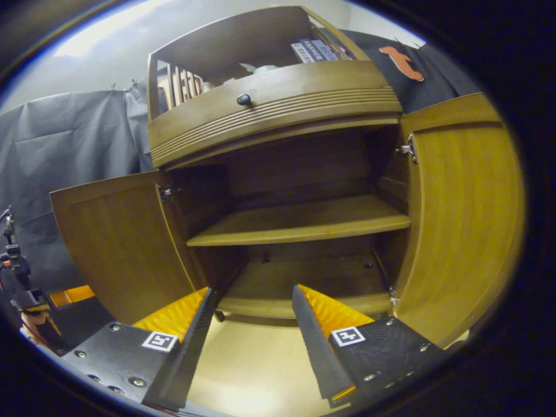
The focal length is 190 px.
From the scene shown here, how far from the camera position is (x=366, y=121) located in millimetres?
240

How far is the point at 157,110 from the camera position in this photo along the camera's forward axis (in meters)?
0.347

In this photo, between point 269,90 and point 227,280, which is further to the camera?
point 227,280

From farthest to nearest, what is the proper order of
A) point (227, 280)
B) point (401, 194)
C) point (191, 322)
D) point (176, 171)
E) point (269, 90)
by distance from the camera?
1. point (227, 280)
2. point (176, 171)
3. point (401, 194)
4. point (269, 90)
5. point (191, 322)

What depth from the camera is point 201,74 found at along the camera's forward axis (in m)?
0.575

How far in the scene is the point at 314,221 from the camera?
0.408m

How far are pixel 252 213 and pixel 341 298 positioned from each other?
38.9cm

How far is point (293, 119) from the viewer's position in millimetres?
257

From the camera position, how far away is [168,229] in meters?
0.364

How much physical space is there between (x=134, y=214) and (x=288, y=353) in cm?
51.7

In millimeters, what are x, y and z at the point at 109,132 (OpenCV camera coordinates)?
(-768, -429, 540)

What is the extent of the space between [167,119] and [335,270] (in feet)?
2.209

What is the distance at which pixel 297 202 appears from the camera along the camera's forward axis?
1.992ft

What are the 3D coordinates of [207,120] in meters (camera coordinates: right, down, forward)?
(-0.121, -0.184, 0.286)

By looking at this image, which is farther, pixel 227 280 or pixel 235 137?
pixel 227 280

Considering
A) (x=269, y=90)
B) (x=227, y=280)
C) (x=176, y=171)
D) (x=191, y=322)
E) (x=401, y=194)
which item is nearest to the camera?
(x=191, y=322)

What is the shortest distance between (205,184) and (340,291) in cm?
52.6

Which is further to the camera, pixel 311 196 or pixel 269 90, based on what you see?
pixel 311 196

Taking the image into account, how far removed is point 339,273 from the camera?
0.552m

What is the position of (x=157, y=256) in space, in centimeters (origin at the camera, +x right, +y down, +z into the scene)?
(-25.3, 11.7, 32.5)

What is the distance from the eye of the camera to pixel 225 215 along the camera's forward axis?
1.968 feet

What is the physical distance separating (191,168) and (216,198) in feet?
0.457

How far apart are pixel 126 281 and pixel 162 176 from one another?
274 mm
